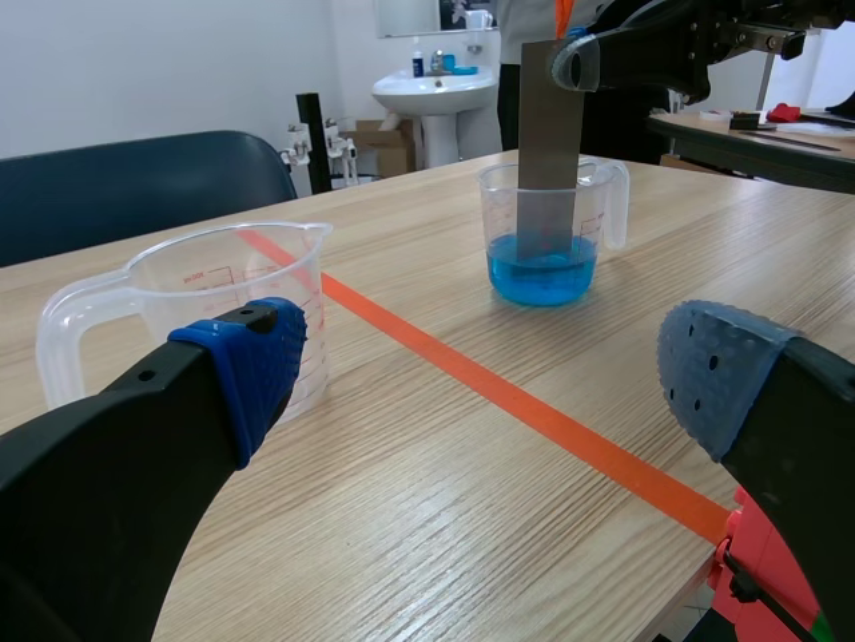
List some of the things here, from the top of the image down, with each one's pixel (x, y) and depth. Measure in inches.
- metal faucet: [437, 64], 92.6 in
- white pedestal sink: [437, 100], 85.1 in
- cardboard box: [396, 150], 98.1 in
- cardboard box: [673, 161], 43.8 in
- clear plastic measuring cup: [600, 199], 13.2 in
- dark blue chair: [54, 203], 24.7 in
- blue liquid: [556, 278], 14.0 in
- clear plastic measuring cup: [178, 282], 10.6 in
- orange tape strip: [704, 516], 8.2 in
- red object: [751, 539], 6.7 in

